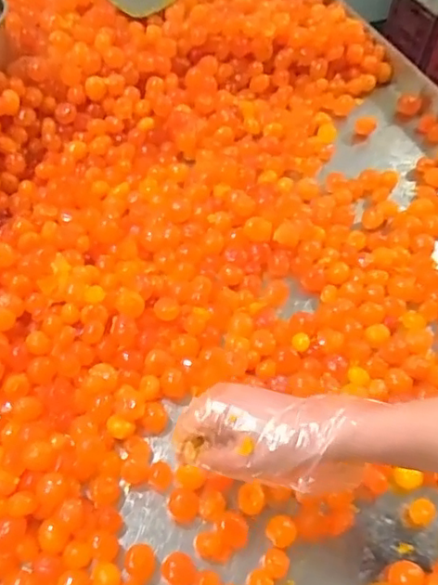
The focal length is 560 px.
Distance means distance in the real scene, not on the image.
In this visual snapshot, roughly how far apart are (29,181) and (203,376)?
381 millimetres

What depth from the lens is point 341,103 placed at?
938 millimetres

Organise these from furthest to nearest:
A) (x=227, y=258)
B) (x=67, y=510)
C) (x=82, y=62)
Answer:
1. (x=82, y=62)
2. (x=227, y=258)
3. (x=67, y=510)

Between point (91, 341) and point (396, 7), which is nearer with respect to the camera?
point (91, 341)

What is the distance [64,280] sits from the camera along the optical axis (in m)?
0.644

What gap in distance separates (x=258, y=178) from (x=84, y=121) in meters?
0.266

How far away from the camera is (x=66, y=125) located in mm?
824

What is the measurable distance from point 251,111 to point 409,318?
1.347ft

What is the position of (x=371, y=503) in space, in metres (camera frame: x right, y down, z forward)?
(0.152, 0.212, 0.557)

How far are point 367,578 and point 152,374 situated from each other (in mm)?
292

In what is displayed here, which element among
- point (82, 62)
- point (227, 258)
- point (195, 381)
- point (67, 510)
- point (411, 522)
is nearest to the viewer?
point (67, 510)

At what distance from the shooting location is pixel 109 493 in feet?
1.721

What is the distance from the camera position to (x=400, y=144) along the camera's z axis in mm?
901

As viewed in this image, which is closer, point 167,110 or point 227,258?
point 227,258

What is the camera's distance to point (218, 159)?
2.605ft

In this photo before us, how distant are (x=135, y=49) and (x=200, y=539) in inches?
27.89

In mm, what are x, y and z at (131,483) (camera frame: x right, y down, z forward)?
(-87, 190, 537)

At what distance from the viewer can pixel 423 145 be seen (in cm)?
90.6

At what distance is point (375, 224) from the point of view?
78.2cm

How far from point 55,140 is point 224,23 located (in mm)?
331

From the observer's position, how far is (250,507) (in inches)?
21.04

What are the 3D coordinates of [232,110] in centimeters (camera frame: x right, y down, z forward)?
(1.7, -27.1, 88.0)

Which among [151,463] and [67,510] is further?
[151,463]
